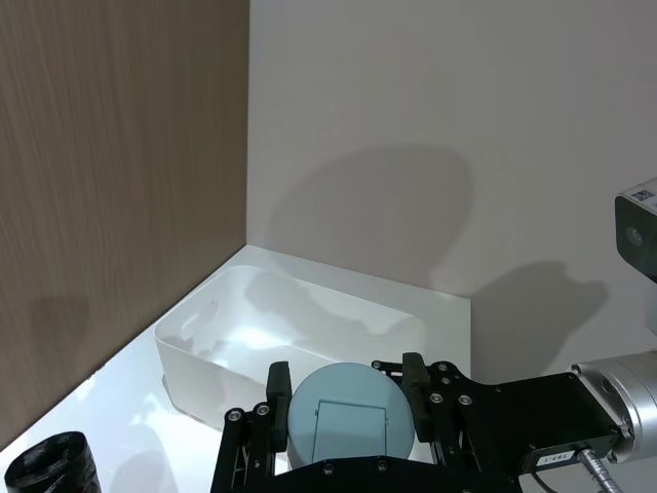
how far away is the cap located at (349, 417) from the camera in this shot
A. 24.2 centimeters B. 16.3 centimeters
B. 16.3 centimeters
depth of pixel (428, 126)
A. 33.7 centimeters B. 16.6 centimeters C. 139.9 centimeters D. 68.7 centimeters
D. 68.7 centimeters
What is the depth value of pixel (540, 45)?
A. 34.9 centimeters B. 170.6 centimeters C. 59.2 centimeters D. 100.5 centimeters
C. 59.2 centimeters
